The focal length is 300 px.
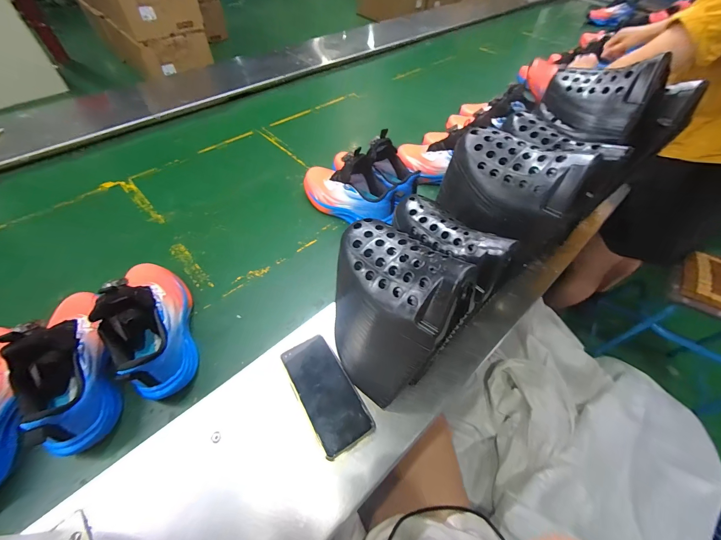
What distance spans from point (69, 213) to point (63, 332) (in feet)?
1.429

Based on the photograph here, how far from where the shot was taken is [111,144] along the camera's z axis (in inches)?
33.70

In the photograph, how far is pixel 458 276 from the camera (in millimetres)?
244

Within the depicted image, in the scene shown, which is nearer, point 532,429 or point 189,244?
point 189,244

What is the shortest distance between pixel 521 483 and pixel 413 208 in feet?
2.539

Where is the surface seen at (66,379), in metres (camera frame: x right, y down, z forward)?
(-0.402, 0.149, 0.415)

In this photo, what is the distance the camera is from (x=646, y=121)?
0.419 meters

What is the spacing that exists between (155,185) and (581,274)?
4.323 ft

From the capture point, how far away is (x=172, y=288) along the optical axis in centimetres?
51.7

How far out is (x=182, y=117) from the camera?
3.130ft

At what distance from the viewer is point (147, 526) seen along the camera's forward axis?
1.160 feet

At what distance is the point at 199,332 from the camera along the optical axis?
1.670 ft

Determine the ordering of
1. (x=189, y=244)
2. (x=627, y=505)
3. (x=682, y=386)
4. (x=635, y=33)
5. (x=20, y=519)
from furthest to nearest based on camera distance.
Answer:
(x=682, y=386), (x=635, y=33), (x=627, y=505), (x=189, y=244), (x=20, y=519)

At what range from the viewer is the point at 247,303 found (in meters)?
0.554

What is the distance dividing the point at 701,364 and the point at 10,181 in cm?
225.1

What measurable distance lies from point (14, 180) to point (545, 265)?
3.963ft

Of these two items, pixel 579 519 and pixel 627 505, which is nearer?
pixel 579 519

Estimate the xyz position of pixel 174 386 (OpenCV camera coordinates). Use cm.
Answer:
(-26.0, 16.3, 42.3)

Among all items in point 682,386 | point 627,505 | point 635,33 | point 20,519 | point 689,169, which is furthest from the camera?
point 682,386

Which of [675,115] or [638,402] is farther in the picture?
[638,402]

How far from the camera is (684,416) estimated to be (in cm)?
92.8

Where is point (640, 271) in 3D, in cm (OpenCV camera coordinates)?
(99.9, 0.6, 108.2)

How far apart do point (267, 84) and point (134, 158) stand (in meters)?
0.503
